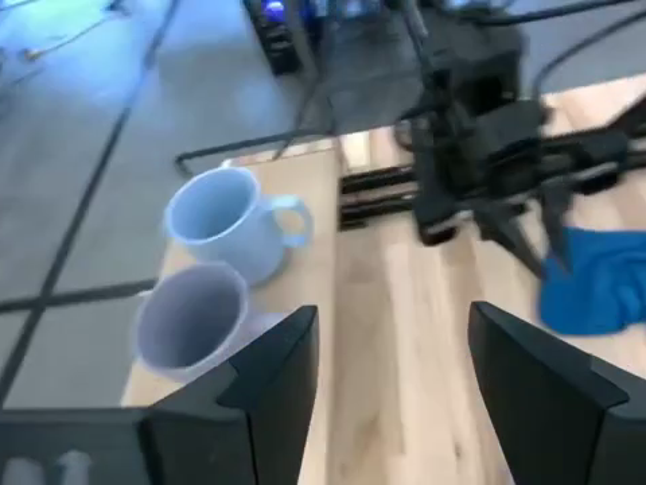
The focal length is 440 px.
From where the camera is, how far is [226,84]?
105.75 inches

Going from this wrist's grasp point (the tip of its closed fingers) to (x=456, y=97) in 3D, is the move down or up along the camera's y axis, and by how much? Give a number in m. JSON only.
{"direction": "up", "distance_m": 0.144}

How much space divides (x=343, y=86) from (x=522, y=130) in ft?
7.00

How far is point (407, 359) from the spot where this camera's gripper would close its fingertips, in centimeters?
41.3

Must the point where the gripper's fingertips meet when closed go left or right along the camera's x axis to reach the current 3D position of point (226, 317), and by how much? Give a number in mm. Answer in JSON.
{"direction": "left", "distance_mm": 94}

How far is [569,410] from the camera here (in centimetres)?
6.2

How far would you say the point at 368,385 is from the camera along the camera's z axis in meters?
0.49

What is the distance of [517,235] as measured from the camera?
0.35m

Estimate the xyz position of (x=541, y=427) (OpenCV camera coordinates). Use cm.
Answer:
(3.7, 3.1, 7.0)

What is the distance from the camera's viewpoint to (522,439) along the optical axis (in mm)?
77

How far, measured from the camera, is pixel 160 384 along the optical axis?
400mm

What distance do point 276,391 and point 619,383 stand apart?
0.05m

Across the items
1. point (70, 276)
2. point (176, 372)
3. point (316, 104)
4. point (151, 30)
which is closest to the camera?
point (176, 372)

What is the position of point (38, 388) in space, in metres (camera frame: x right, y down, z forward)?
(-1.088, 0.560, 1.726)

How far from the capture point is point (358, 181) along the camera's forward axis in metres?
0.66

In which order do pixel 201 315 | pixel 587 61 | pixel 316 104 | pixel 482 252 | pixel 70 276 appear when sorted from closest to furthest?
pixel 201 315
pixel 482 252
pixel 587 61
pixel 70 276
pixel 316 104

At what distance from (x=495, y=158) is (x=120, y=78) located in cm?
335.1

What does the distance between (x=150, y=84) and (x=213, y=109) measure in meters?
0.70

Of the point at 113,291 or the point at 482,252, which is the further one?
the point at 113,291

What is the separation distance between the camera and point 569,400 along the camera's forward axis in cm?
6.2

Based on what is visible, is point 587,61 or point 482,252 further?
point 587,61

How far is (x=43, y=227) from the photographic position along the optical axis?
234.3cm

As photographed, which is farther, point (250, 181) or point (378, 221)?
point (378, 221)

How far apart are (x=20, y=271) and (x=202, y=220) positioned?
2.23 meters

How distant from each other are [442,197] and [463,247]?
20.7cm

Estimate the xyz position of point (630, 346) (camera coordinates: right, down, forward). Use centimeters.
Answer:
(32.2, 10.9, 43.2)

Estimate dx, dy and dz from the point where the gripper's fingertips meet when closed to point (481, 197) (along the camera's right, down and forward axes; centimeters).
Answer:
(11.8, -5.9, 25.7)
